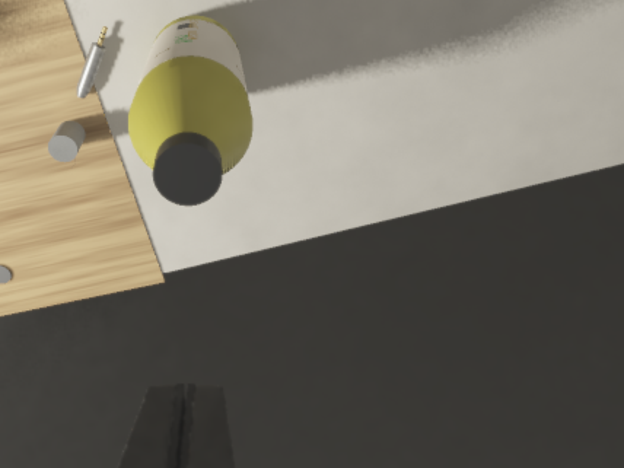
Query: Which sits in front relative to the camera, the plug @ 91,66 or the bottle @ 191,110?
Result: bottle
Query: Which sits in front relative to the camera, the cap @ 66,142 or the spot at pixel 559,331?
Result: cap @ 66,142
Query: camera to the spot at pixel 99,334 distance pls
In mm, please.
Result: 914
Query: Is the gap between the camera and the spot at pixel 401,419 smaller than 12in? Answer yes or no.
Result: No
